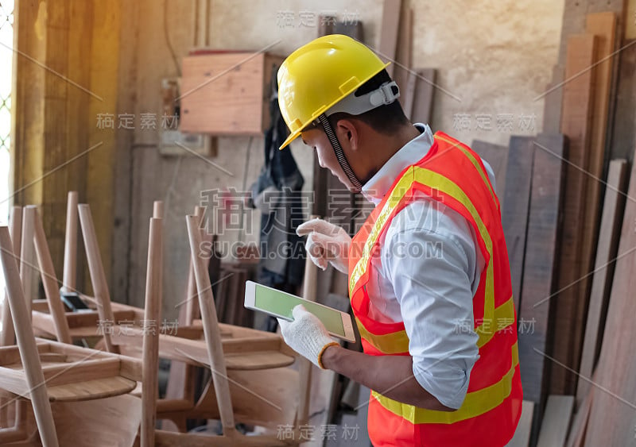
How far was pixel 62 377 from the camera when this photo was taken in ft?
7.36

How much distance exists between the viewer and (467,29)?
369 cm

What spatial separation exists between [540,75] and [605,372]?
1399 millimetres

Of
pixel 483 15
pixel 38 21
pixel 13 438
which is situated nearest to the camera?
pixel 13 438

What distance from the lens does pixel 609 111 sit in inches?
127

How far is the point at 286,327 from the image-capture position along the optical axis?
1.75 meters

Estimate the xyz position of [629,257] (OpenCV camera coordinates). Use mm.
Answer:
(1258, 138, 2967)

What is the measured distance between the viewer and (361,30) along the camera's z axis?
13.1ft

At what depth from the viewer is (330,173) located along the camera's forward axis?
4.05 meters

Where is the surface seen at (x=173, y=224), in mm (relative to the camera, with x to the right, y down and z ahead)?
(-976, 5, 4961)

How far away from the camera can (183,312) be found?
3.67m

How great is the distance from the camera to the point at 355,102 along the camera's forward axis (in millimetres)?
1669

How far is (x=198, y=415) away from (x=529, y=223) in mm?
1699

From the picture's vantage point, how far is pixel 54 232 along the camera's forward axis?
4.76m

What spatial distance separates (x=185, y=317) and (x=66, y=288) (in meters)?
0.56

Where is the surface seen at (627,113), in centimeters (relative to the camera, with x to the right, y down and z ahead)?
(136, -48, 322)

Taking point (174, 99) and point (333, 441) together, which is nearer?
point (333, 441)

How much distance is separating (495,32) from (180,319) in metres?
2.09

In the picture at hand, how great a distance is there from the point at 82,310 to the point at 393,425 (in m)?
1.91

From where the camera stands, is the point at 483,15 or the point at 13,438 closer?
the point at 13,438

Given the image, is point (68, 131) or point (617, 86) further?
point (68, 131)

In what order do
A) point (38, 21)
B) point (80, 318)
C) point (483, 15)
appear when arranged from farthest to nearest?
1. point (38, 21)
2. point (483, 15)
3. point (80, 318)

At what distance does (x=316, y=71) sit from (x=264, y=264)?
2.54 m
